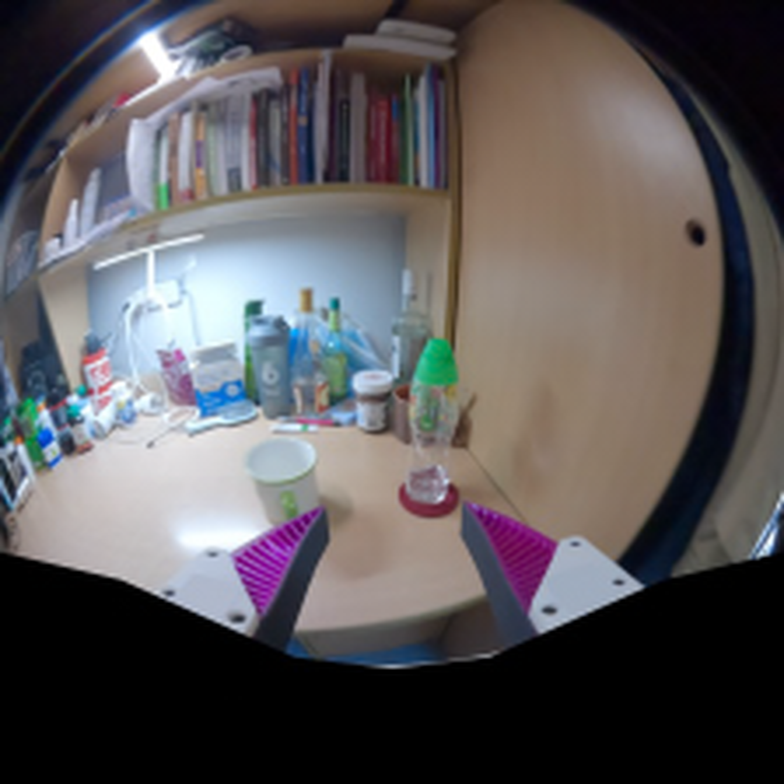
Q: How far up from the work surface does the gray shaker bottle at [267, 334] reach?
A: about 21.0 cm
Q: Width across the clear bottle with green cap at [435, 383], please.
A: about 5.6 cm
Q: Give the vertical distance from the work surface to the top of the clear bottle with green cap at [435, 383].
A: about 22.8 cm
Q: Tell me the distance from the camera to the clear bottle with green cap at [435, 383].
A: about 35.3 cm
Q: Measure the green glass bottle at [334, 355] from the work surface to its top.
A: about 22.7 cm
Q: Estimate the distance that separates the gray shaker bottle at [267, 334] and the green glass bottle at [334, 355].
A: about 15.8 cm
